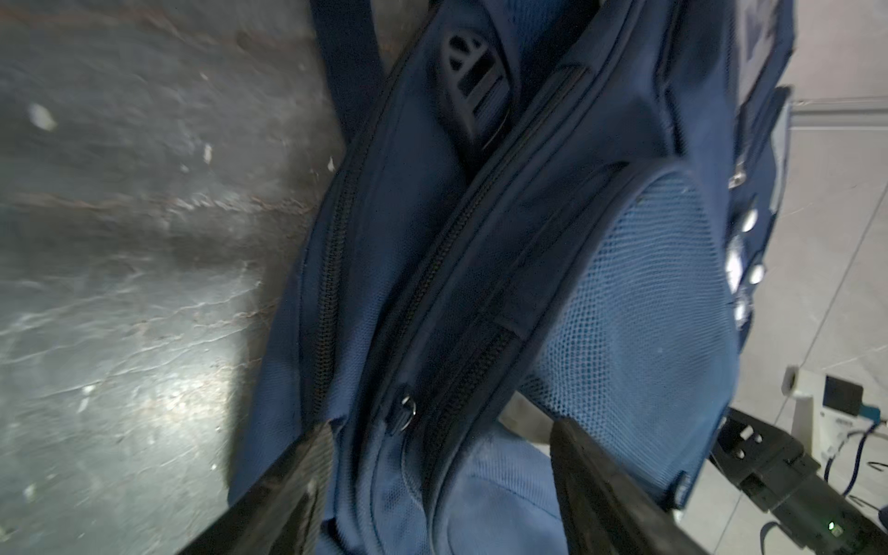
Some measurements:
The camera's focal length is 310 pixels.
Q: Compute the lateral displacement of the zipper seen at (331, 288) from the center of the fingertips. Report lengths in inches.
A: left 1.4 inches
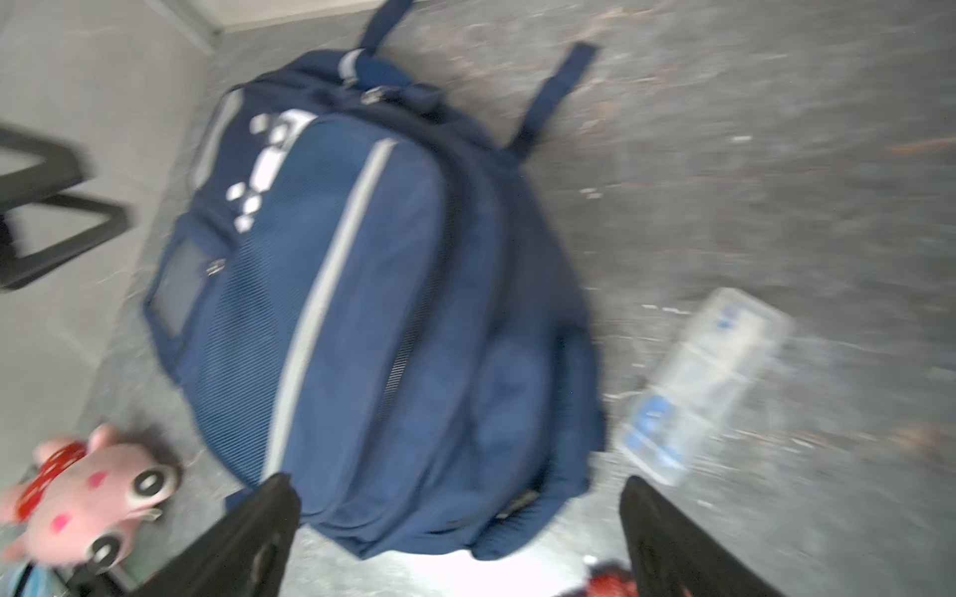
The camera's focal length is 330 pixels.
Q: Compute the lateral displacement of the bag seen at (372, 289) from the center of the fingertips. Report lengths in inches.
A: left 1.8 inches
